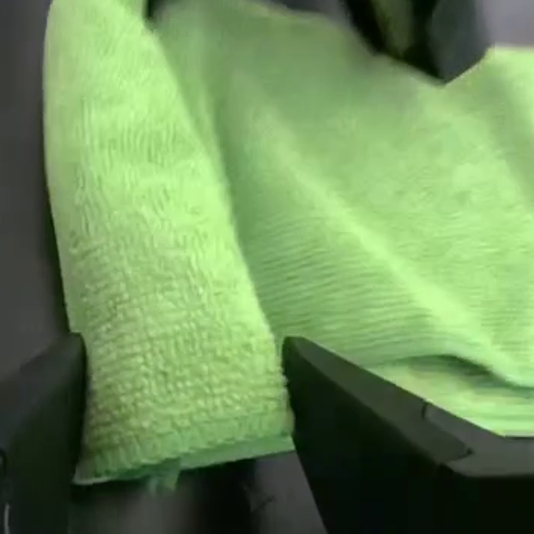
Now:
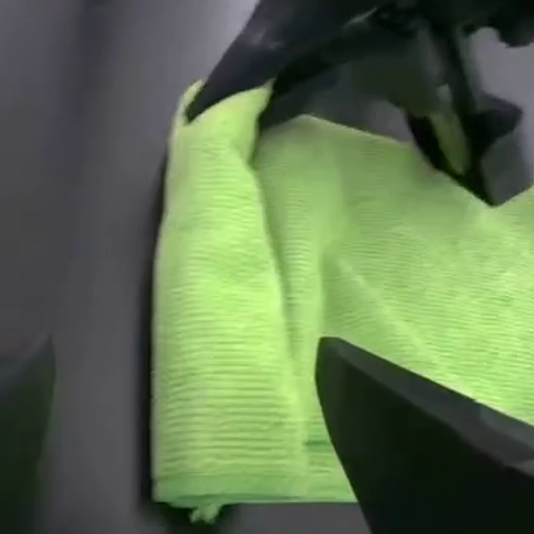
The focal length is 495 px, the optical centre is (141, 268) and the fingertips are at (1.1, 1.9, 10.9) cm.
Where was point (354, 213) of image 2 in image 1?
[285, 109]
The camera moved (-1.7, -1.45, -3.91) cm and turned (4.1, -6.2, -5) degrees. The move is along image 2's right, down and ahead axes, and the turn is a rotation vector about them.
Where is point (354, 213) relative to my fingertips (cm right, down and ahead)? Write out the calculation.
In image 1: (285, 109)
Lens distortion: small
With the camera's turn undone = (285, 109) rotated by (-4.1, 6.2, 5) degrees = (354, 157)
Shift in y = 157 − 213 = -56 px
Pixels from centre = 157 − 268 = -111 px
Depth = (focal length × move down − pixels from centre × move ahead) / shift = (495 × (-1.45) − (-111) × (-3.91)) / (-56) = (-717.75 − 434.01) / (-56) = -1151.76 / (-56) = 20.6 cm
Right of the camera = (x − centre x) × depth / focal length = (354 − 141) × 20.6 / 495 = 8.9 cm
Down from the camera = (y − centre y) × depth / focal length = (213 − 268) × 20.6 / 495 = -2.3 cm
Offset = (right, down, depth) − fingertips = (8.9, -2.3, 20.6) − (1.1, 1.9, 10.9) = (7.8, -4.2, 9.7) cm
Would closing now pinch that exact spot? no
